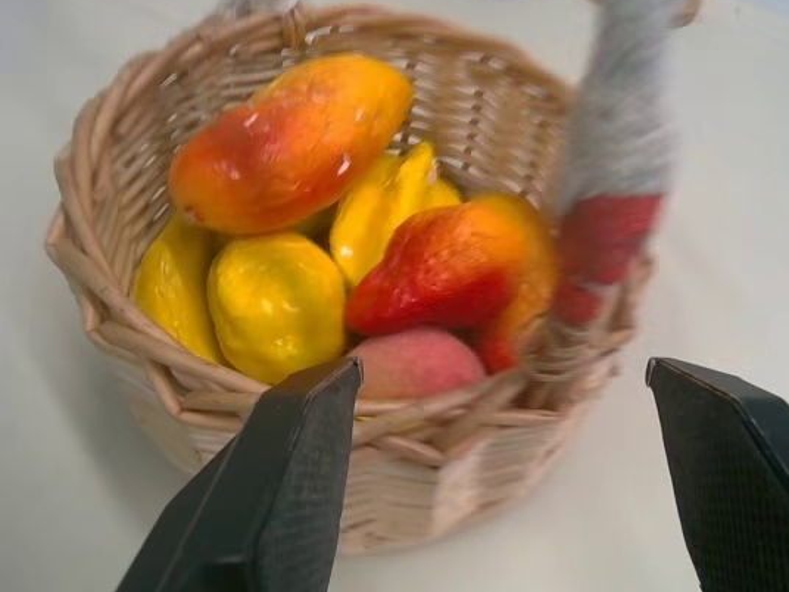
**Question:** Hey, how wide's the mango-like fruit seen at (287, 140)?
**Answer:** around 0.051 m

**Question:** please estimate depth for the mango-like fruit seen at (287, 140)
**Answer:** around 0.204 m

